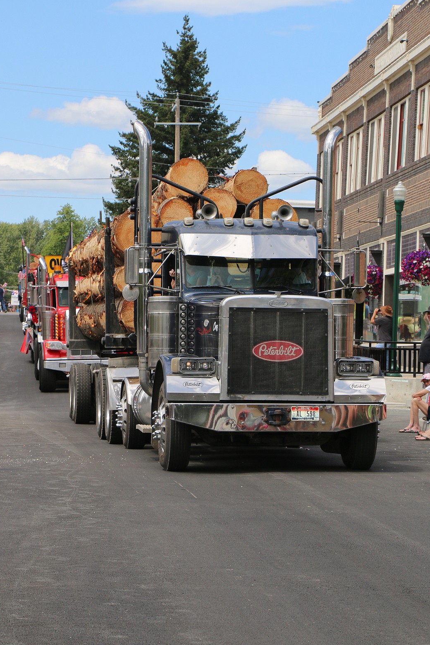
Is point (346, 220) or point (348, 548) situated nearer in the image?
point (348, 548)

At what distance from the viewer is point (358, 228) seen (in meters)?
35.0

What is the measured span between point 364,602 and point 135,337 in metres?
8.35

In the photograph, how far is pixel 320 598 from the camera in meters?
6.01

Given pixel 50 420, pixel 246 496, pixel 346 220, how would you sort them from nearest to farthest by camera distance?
pixel 246 496, pixel 50 420, pixel 346 220

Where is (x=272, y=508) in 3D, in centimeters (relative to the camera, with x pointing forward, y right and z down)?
(903, 51, 165)

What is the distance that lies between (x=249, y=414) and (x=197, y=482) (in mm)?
920

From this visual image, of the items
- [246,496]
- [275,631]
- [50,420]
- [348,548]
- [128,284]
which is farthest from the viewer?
[50,420]

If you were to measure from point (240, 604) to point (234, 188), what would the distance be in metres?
8.90

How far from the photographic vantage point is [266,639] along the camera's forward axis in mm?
5232

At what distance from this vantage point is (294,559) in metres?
7.04

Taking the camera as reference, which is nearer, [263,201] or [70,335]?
[263,201]

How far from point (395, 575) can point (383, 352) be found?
15.1 meters

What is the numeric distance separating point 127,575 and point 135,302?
729cm

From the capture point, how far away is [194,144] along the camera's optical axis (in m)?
67.8

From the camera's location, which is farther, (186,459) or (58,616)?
(186,459)

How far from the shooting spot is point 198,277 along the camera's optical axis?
12.0m

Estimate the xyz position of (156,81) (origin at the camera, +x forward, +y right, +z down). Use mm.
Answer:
(69689, -4000, -16615)

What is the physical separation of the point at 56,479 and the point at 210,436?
1823mm

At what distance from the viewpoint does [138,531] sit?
792 cm

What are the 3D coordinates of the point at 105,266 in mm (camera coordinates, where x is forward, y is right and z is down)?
(15459, -1674, -848)

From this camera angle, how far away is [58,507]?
29.4ft

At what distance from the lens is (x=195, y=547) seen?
7.37m
